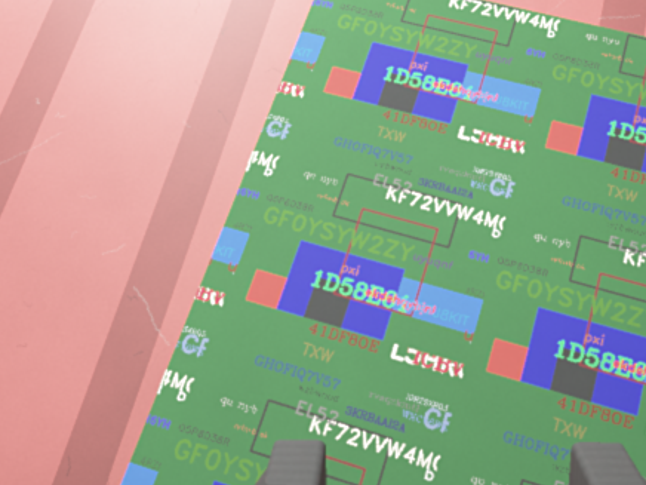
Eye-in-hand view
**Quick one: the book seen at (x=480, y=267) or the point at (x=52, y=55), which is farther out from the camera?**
point at (x=52, y=55)

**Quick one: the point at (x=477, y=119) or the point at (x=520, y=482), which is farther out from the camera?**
point at (x=477, y=119)

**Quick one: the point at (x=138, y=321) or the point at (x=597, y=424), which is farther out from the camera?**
point at (x=138, y=321)

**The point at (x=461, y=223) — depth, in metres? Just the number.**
0.208

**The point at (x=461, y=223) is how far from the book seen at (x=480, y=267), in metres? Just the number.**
0.014

